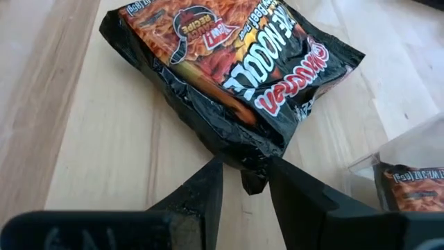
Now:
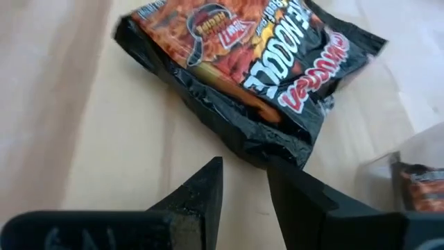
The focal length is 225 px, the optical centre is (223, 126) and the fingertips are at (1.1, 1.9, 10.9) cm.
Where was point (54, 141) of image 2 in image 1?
[39, 141]
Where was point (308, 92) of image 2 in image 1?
[285, 97]
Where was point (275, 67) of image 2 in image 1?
[255, 71]
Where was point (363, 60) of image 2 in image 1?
[342, 71]
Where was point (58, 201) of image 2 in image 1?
[42, 203]
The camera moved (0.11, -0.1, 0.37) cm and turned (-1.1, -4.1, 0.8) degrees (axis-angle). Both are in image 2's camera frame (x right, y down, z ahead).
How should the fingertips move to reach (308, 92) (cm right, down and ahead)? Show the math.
Same point in image 1: (285, 97)
Lens distortion: small
With the camera's turn undone = (285, 97) rotated by (1.1, 4.1, -0.8) degrees = (302, 91)
Parallax in x = 302 - 308 = -6 px, too small to triangulate
Depth by eye ≈ 11.8 cm
Right of the camera = (x - centre x) × depth / focal length = (308 - 223) × 11.8 / 225 = 4.5 cm
Down from the camera = (y - centre y) × depth / focal length = (92 - 126) × 11.8 / 225 = -1.8 cm
From the fingertips = (right, down, depth) - fingertips = (4.5, -1.8, 11.8) - (1.1, 1.9, 10.9) = (3.4, -3.7, 0.9) cm
Is that point where the fingertips would close? no
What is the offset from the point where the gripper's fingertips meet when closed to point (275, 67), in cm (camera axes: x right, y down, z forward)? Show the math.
Same point in image 1: (255, 71)
Lens distortion: small
With the camera's turn undone = (255, 71) rotated by (1.1, 4.1, -0.8) degrees = (271, 65)
Parallax in x = 271 - 275 = -4 px, too small to triangulate
Depth by eye ≈ 11.6 cm
Right of the camera = (x - centre x) × depth / focal length = (275 - 223) × 11.6 / 225 = 2.7 cm
Down from the camera = (y - centre y) × depth / focal length = (67 - 126) × 11.6 / 225 = -3.0 cm
From the fingertips = (right, down, depth) - fingertips = (2.7, -3.0, 11.6) - (1.1, 1.9, 10.9) = (1.6, -4.9, 0.7) cm
Is that point where the fingertips would close? no
